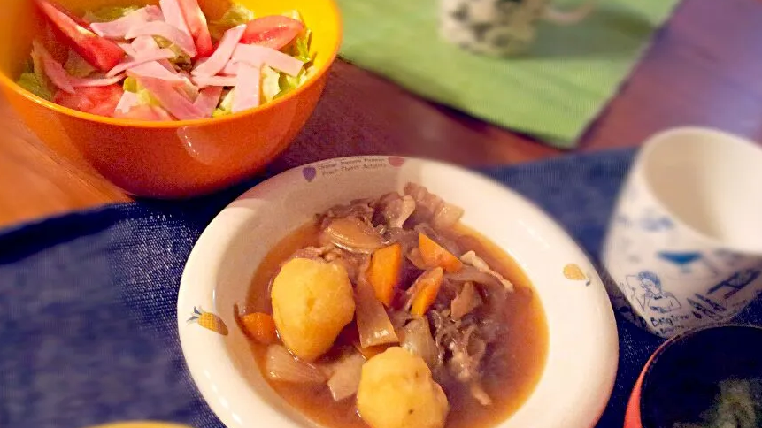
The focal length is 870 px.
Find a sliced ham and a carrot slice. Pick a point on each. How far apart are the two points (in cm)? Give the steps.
Sliced ham: pixel (127, 22), depth ≈ 45.4 cm
Carrot slice: pixel (385, 272), depth ≈ 43.3 cm
Difference in the image plane ≈ 18.7 cm
Depth difference = 45.4 - 43.3 = 2.1 cm
Distance = sqrt(difference in the image plane^2 + depth difference^2) = sqrt(18.7^2 + 2.1^2) = 18.8 cm
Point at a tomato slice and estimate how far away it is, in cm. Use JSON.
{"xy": [80, 35], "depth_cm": 44.3}
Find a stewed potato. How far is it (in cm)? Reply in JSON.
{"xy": [311, 305], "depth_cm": 40.7}
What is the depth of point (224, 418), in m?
0.370
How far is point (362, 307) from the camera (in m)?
0.426
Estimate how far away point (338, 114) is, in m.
0.498
